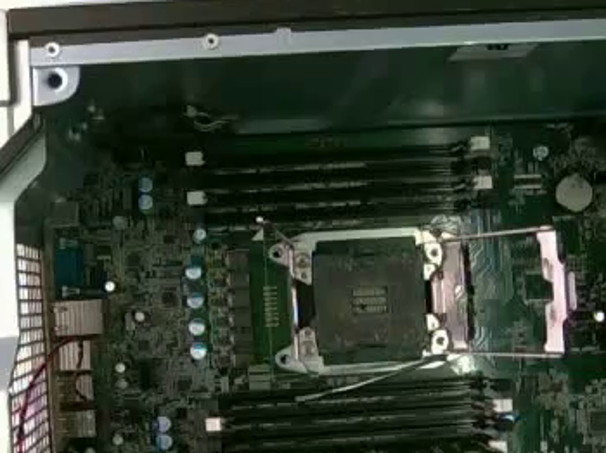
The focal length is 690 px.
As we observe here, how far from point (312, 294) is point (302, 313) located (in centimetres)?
1.1

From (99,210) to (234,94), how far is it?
114 mm

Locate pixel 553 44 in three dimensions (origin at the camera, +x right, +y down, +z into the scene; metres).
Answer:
(0.081, -0.059, 0.240)

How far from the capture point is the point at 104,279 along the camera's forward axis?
1.149 feet

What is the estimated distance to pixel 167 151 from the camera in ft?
1.184

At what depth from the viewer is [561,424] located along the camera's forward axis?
37.9 cm

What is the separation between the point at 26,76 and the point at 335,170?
193mm

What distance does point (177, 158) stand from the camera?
1.182ft

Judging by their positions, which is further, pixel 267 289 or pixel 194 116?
pixel 267 289

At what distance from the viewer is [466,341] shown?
14.45 inches

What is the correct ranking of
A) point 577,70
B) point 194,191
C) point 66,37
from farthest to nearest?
point 194,191, point 577,70, point 66,37

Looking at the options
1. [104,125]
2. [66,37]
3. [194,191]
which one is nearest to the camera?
[66,37]

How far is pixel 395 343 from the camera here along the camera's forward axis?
0.367 m

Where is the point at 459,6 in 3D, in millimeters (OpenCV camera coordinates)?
(49, -69, 230)

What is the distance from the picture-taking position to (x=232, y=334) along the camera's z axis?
0.355 m

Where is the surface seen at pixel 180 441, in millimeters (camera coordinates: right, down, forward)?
(-63, 112, 347)

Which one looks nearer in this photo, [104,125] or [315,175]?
[104,125]

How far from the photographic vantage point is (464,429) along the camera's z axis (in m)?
0.363

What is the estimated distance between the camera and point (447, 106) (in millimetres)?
343

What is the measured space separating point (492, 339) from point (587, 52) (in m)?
0.172

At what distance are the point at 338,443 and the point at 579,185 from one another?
18.8cm

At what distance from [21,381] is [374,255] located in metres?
0.200

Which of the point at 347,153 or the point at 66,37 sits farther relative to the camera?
the point at 347,153
